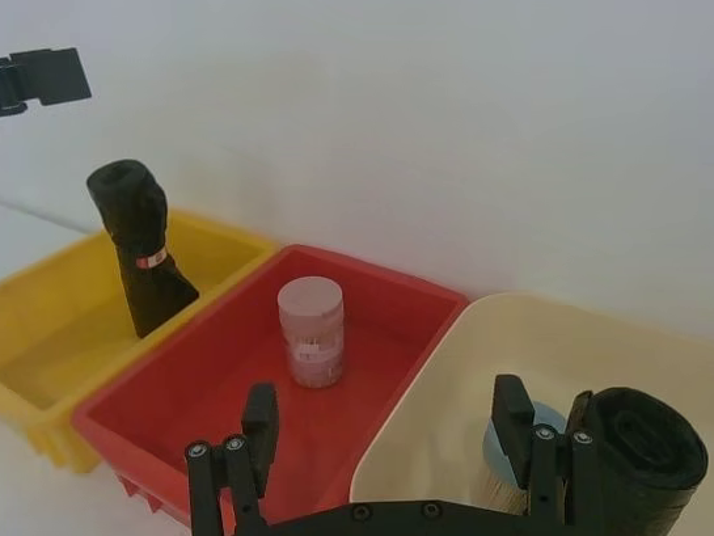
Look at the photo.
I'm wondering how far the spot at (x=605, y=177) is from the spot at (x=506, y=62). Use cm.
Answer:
~10.0 centimeters
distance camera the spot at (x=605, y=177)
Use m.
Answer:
~0.339 meters
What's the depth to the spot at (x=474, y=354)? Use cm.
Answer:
~40.8 centimeters
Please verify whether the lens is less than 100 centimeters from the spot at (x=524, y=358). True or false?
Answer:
true
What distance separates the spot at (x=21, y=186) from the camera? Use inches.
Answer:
~26.9 inches
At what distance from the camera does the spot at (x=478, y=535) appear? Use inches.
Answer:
~4.0 inches
